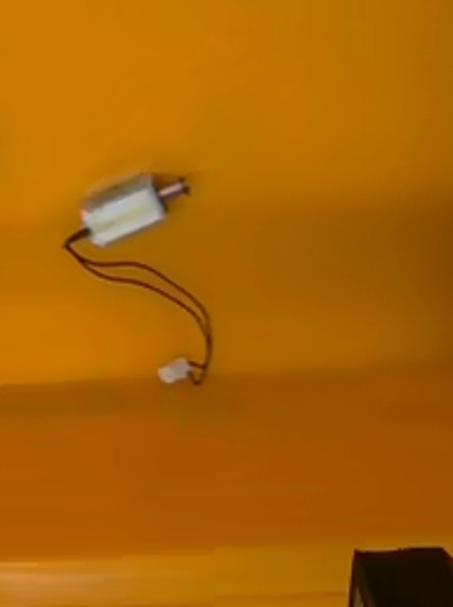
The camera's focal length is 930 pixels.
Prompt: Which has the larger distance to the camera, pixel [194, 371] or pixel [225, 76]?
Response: pixel [194, 371]

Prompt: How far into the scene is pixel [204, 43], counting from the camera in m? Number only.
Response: 0.231

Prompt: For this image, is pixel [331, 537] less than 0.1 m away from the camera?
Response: nope

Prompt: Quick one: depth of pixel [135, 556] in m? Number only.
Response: 0.226

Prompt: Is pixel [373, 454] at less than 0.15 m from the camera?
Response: nope

